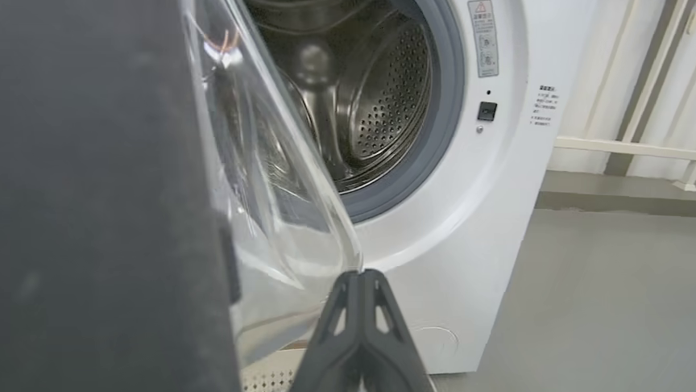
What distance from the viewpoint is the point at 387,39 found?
0.69 metres

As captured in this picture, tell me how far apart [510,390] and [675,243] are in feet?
3.15

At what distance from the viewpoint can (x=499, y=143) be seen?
0.48 meters

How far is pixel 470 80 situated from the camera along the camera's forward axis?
45.0 centimetres

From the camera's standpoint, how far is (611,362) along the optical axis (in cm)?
71.4

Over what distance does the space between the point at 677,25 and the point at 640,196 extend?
574mm

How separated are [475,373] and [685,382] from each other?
40.9cm

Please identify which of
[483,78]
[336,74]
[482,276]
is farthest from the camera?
[336,74]

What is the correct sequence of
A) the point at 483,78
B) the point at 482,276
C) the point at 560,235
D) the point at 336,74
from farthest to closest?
the point at 560,235
the point at 336,74
the point at 482,276
the point at 483,78

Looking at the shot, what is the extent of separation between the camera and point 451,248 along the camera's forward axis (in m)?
0.53

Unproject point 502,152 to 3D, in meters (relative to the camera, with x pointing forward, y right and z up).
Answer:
(0.482, 0.189, 0.053)

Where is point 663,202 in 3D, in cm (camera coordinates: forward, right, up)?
(137.3, 114.8, -2.4)

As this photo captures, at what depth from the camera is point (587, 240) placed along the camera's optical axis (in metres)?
1.16

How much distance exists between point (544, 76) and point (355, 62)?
1.180 feet

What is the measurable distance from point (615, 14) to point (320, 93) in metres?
1.12

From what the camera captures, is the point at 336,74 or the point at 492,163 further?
the point at 336,74

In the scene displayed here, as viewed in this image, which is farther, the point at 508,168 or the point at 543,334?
the point at 543,334

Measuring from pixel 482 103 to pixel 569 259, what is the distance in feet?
2.60

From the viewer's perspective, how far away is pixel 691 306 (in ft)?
2.93

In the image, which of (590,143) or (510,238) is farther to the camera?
(590,143)

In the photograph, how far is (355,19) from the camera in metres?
0.66

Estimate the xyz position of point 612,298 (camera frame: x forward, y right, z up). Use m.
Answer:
(0.905, 0.633, -0.244)

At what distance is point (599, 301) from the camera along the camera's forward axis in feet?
2.92
